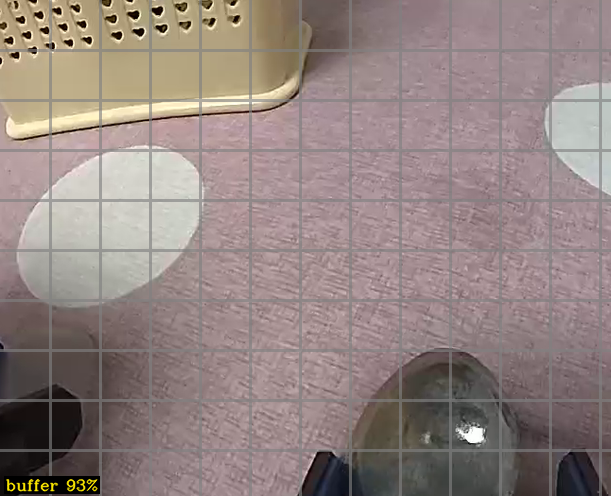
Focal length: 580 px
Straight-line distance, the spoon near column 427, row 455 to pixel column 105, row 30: 0.173 meters.
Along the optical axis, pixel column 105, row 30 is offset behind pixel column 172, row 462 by 0.056 meters.
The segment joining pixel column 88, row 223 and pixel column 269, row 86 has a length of 0.079 meters.
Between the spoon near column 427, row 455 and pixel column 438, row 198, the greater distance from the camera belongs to pixel column 438, row 198.
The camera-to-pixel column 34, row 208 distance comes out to 0.200 meters.
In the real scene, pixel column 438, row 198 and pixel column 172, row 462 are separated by 0.106 meters, point to point.
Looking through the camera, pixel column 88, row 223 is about 0.189 meters away.
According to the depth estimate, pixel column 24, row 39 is 0.194 meters from the camera.
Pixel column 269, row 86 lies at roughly 0.208 meters from the camera.
